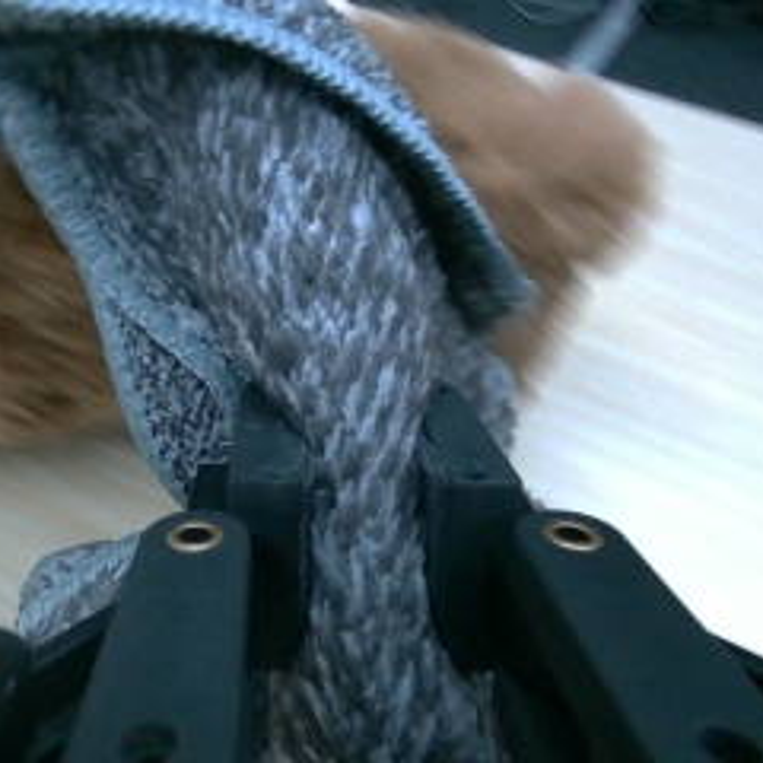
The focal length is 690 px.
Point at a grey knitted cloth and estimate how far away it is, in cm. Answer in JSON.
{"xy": [297, 265], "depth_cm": 8.6}
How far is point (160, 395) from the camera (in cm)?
9.7
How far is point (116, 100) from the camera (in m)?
0.10
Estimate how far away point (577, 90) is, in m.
0.19
